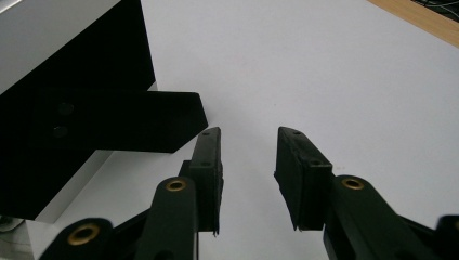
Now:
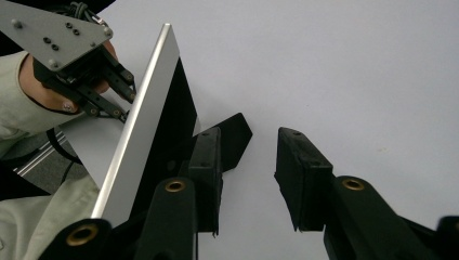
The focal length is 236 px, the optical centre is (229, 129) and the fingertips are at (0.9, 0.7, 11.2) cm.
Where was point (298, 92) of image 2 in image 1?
[269, 89]
